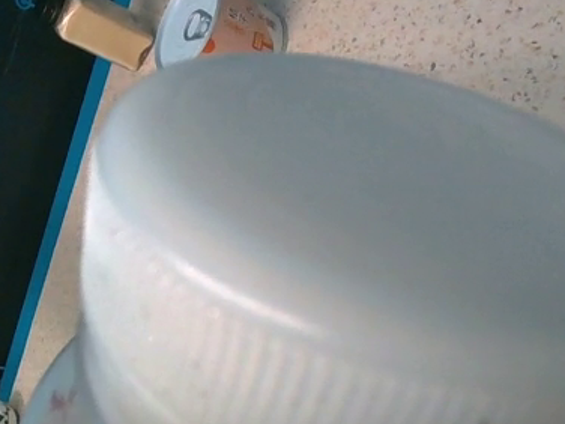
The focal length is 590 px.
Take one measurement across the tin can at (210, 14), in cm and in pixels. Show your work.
Physical size: about 7.8 cm
Opposite edges: (161, 21), (267, 7)
Apparent size = sqrt((267 - 161)^2 + (21 - 7)^2) = 107 px
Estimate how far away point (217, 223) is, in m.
0.052
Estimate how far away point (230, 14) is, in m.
0.380
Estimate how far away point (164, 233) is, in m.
0.051
